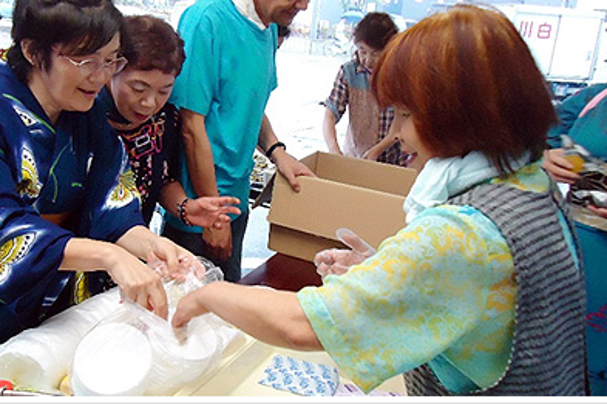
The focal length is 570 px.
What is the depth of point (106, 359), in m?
0.948
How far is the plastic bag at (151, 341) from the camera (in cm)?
97.5
